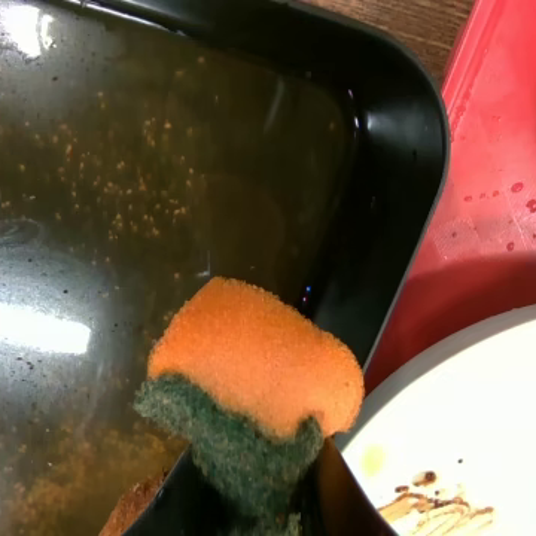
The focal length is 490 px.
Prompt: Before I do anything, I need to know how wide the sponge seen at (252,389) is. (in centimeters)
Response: 3.2 centimeters

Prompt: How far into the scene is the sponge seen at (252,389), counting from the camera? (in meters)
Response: 0.076 meters

